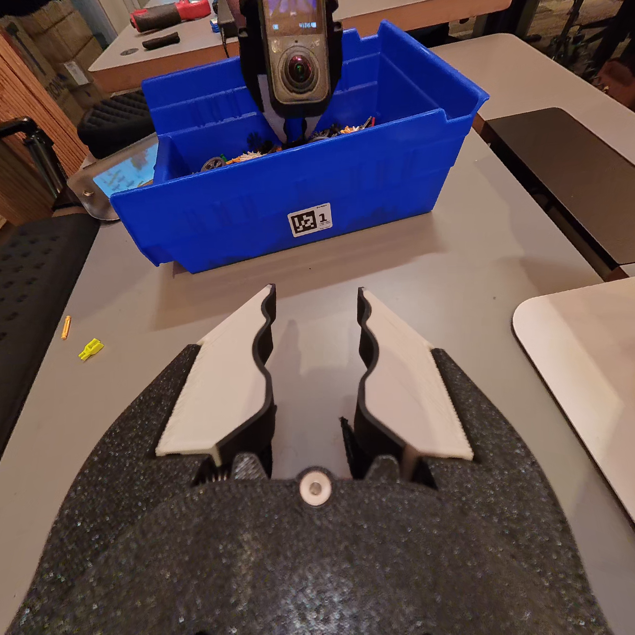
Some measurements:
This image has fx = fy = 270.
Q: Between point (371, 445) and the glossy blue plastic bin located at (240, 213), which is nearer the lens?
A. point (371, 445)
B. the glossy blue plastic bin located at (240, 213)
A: A
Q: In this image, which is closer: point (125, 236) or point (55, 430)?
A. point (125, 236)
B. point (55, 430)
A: B
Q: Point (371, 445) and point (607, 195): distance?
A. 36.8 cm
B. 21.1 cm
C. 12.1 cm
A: A
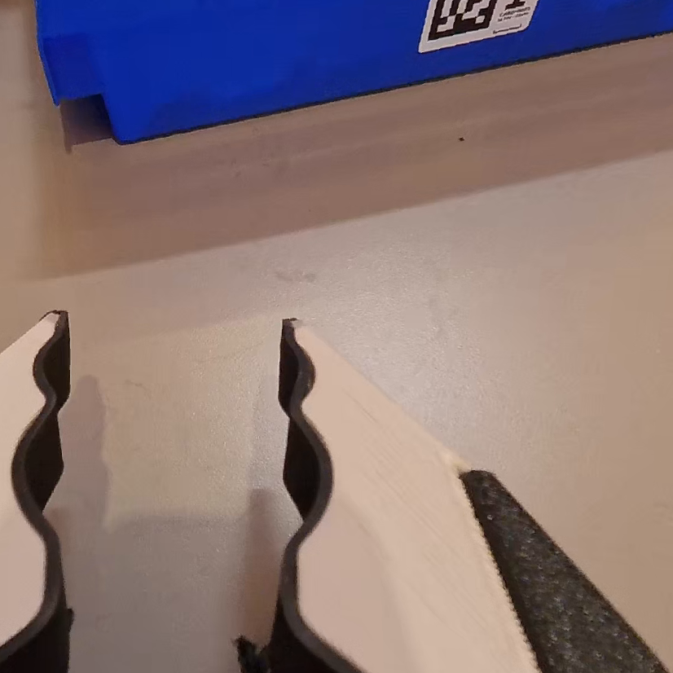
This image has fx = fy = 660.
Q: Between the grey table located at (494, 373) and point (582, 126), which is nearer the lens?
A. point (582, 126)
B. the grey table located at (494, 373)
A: B
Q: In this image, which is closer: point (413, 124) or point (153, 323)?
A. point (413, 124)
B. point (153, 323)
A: B
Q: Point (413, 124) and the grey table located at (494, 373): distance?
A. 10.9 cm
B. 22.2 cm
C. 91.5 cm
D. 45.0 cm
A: A
